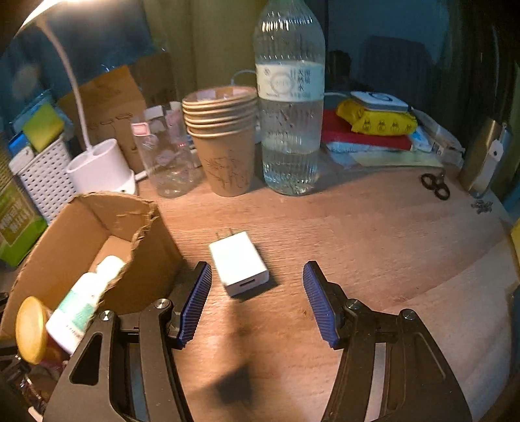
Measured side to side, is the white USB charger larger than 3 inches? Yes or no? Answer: No
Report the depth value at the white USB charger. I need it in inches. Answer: 5.6
